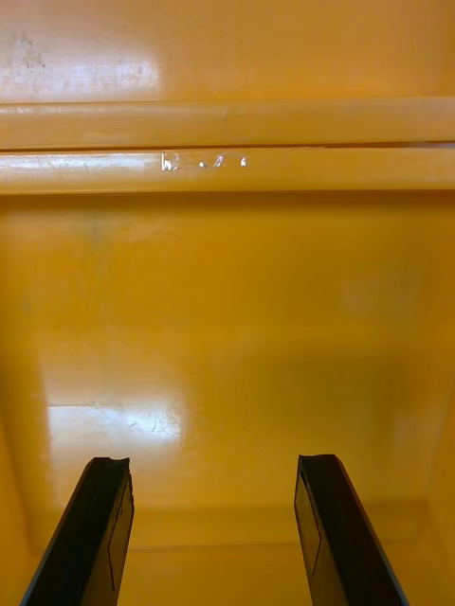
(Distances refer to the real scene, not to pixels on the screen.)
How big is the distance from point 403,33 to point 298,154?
0.11 m

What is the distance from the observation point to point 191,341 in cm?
23.1

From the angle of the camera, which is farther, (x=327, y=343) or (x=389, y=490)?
(x=389, y=490)

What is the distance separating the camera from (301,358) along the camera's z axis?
0.23 m

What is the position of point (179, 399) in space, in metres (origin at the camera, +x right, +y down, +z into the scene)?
(-0.025, 0.069, 0.244)

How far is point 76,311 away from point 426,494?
28.0cm

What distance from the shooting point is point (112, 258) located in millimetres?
213

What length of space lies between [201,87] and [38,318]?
16.1cm

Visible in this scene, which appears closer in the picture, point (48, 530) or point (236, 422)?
point (236, 422)

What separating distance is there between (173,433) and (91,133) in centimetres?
19.4

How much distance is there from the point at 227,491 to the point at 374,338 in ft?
0.50

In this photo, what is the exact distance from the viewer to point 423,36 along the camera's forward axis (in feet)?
0.59

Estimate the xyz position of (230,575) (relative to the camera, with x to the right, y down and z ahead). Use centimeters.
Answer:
(0.9, 20.8, 27.1)

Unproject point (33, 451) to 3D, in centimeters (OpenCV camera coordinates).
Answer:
(-12.8, 10.9, 25.5)

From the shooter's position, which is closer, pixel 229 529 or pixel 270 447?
pixel 270 447

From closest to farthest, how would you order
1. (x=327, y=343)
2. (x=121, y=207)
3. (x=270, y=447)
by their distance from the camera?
(x=121, y=207)
(x=327, y=343)
(x=270, y=447)

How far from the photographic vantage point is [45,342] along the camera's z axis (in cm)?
23.0

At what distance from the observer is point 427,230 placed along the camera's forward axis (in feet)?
0.69

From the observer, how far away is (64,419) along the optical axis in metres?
0.25

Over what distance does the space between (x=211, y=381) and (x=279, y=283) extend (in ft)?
0.25

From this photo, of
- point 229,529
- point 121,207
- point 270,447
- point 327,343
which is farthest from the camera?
point 229,529

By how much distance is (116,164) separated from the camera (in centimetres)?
13.8

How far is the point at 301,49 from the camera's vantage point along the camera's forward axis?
7.18 inches
